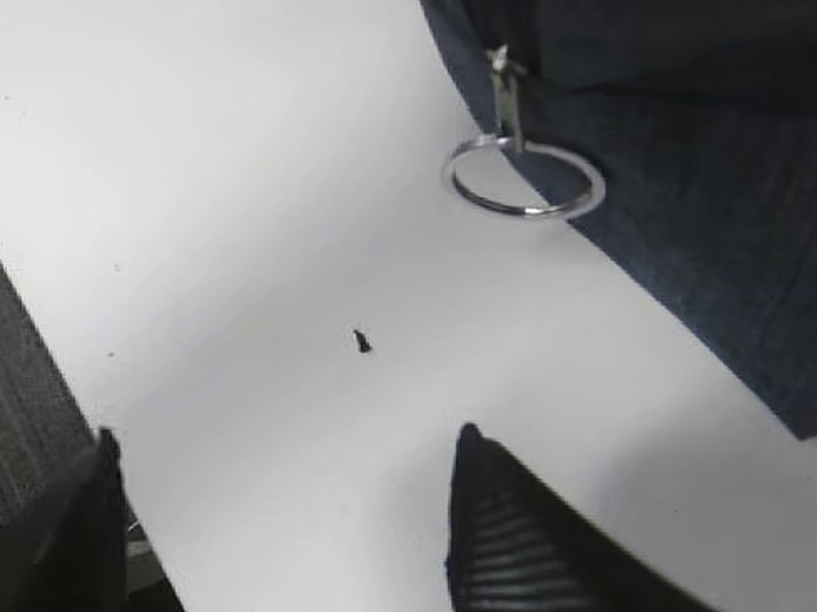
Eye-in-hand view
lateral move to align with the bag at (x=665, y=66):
right 4.8 cm
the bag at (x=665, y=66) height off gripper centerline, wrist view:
up 5.9 cm
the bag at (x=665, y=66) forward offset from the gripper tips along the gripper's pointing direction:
0.5 cm
